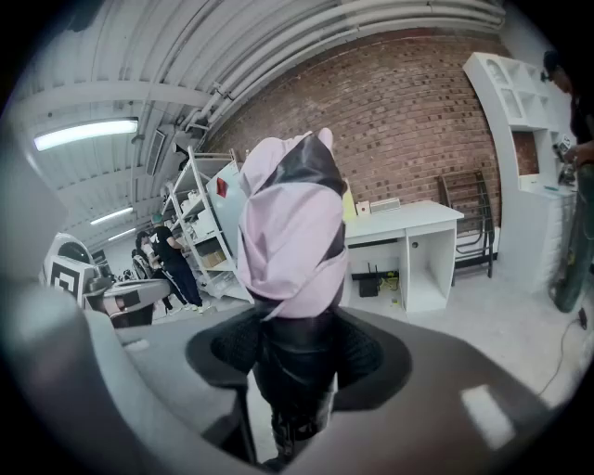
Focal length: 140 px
(1) Estimate depth: the folded pink umbrella.
Solution: 7.2 centimetres.
(2) Is the spot at pixel 342,166 less than 200 centimetres from the camera? True or false?
Solution: True.
(3) So how far away from us is the spot at pixel 393,203 in this picture?
Solution: 100.2 centimetres.
